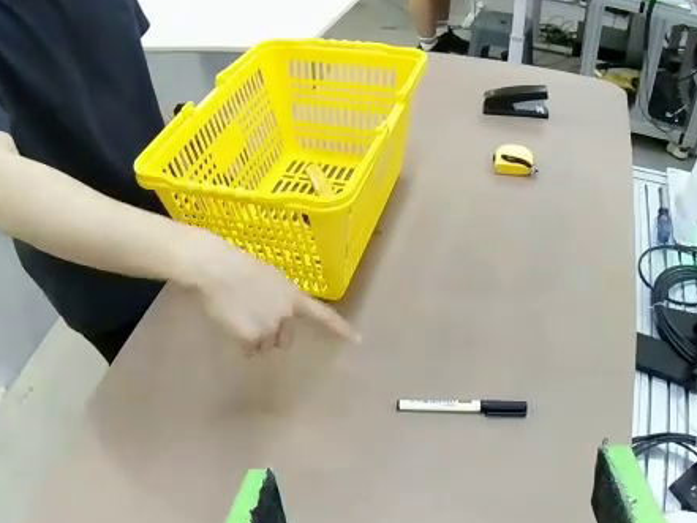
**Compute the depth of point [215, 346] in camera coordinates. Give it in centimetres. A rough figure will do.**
About 66 centimetres.

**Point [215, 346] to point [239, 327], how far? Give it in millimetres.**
About 169 millimetres.

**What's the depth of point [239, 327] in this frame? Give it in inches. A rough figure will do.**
About 20 inches.

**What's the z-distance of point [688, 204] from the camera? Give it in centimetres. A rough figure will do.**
About 93 centimetres.

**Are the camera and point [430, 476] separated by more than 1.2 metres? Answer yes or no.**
No.

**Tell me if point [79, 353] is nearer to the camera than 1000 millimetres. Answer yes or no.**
No.

